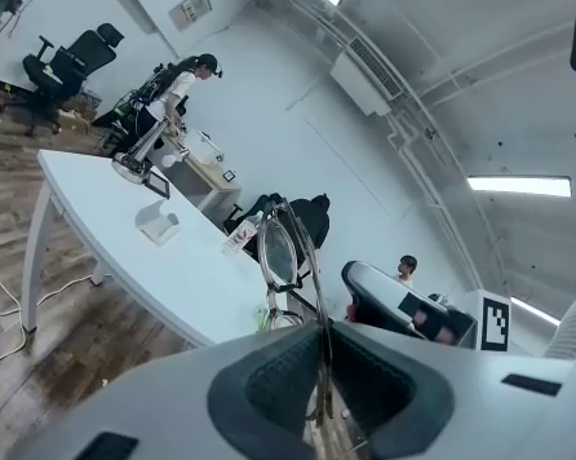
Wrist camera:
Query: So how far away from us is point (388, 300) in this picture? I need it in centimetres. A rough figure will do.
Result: Roughly 16 centimetres.
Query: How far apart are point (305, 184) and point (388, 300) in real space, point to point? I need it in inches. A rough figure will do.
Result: Approximately 109 inches.
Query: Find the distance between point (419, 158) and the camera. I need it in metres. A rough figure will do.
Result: Somewhere near 2.45 metres.
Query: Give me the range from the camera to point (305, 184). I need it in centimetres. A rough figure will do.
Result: 282 centimetres, roughly.
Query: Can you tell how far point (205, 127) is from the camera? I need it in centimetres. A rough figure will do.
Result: Point (205, 127) sits about 256 centimetres away.
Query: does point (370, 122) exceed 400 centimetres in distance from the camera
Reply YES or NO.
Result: NO.
